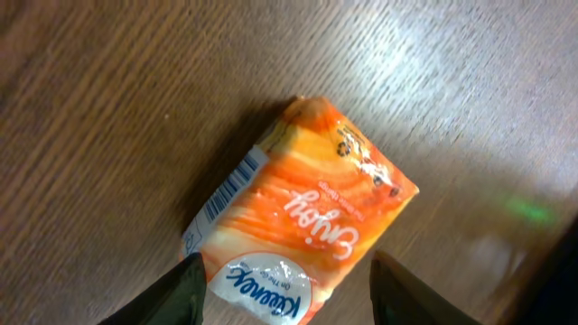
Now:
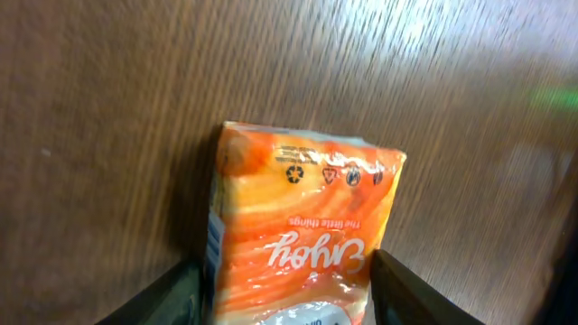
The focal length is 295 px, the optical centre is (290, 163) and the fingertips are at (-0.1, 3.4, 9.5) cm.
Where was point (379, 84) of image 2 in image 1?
[410, 150]
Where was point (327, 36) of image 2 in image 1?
[388, 103]
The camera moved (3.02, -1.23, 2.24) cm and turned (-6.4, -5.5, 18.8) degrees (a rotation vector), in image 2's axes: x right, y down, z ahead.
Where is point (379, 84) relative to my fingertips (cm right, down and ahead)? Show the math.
Same point in image 1: (410, 150)
Lens distortion: small
With the camera's turn undone = (410, 150) rotated by (6.4, 5.5, -18.8) degrees = (430, 70)
Shift in x = 430 - 379 = 51 px
Pixels from centre = 430 - 290 = 140 px
Depth = (focal length * move right - pixels from centre * move ahead) / shift = (295 * 3.02 - 140 * 2.24) / 51 = (890.9 - 313.6) / 51 = 577.3 / 51 = 11.3 cm
Right of the camera = (x - centre x) * depth / focal length = (379 - 290) * 11.3 / 295 = 3.4 cm
Down from the camera = (y - centre y) * depth / focal length = (84 - 163) * 11.3 / 295 = -3.0 cm
Offset = (right, down, depth) - fingertips = (3.4, -3.0, 11.3) - (-0.1, 3.4, 9.5) = (3.5, -6.4, 1.8) cm
If I closed now, would that point be between the fingertips? no
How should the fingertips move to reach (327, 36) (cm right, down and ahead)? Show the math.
Same point in image 1: (388, 103)
Lens distortion: small
With the camera's turn undone = (388, 103) rotated by (6.4, 5.5, -18.8) degrees = (392, 30)
Shift in x = 392 - 327 = 65 px
Pixels from centre = 392 - 290 = 102 px
Depth = (focal length * move right - pixels from centre * move ahead) / shift = (295 * 3.02 - 102 * 2.24) / 65 = (890.9 - 228.48) / 65 = 662.42 / 65 = 10.2 cm
Right of the camera = (x - centre x) * depth / focal length = (327 - 290) * 10.2 / 295 = 1.3 cm
Down from the camera = (y - centre y) * depth / focal length = (36 - 163) * 10.2 / 295 = -4.4 cm
Offset = (right, down, depth) - fingertips = (1.3, -4.4, 10.2) - (-0.1, 3.4, 9.5) = (1.4, -7.8, 0.7) cm
If I closed now, would that point be between the fingertips? no
